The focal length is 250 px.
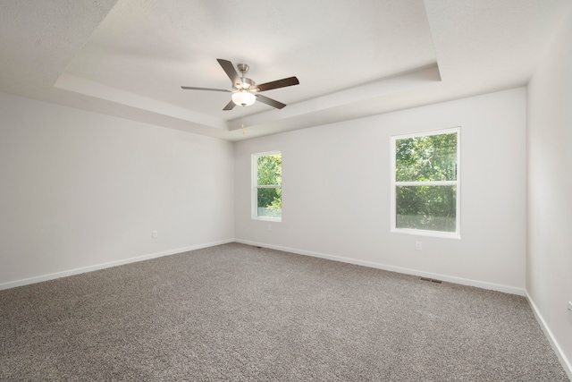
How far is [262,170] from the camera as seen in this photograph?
540 centimetres

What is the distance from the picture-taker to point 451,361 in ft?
5.43

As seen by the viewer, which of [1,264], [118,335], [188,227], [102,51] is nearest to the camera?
[118,335]

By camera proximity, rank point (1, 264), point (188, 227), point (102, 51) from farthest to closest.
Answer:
point (188, 227)
point (1, 264)
point (102, 51)

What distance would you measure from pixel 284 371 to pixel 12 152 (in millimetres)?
3929

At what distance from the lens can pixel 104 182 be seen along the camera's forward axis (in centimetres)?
380

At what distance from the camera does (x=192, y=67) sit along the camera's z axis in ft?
8.96

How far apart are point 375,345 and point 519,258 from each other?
2.17 metres

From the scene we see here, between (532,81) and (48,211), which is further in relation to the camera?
(48,211)

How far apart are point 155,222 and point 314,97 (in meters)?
3.35

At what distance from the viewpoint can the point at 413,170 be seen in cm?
354

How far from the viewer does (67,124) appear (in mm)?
3455

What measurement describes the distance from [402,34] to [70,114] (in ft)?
13.7

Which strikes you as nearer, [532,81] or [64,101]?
[532,81]

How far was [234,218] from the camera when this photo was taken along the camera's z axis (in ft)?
18.9

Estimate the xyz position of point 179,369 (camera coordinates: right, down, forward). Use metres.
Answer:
(-0.66, 1.11, 1.57)

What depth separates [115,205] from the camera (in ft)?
12.9

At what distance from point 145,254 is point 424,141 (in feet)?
15.3

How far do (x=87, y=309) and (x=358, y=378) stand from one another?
8.16ft

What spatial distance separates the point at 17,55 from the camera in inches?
85.4

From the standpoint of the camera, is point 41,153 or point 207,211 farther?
point 207,211

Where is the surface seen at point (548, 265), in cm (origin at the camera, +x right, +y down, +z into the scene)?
(205, 58, 198)

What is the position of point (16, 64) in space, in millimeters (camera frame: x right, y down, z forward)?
(-2476, -1158, 2338)
